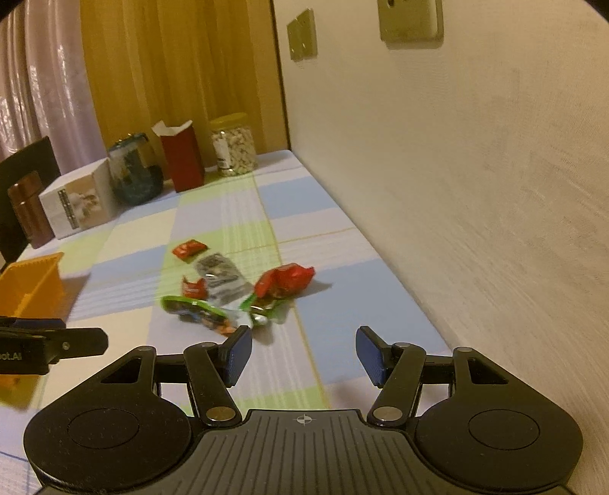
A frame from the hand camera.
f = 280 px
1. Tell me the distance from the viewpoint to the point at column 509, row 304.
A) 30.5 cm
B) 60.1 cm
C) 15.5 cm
C) 15.5 cm
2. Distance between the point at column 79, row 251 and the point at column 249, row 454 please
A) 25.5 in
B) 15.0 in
A) 25.5 in
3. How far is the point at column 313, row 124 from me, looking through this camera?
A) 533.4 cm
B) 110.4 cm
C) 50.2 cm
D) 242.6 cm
C) 50.2 cm
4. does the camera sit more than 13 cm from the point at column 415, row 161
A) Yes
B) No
A) Yes
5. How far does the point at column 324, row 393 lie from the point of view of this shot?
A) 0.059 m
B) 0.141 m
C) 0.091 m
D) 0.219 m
D) 0.219 m
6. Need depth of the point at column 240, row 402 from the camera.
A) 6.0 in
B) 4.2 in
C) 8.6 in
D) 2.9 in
C) 8.6 in
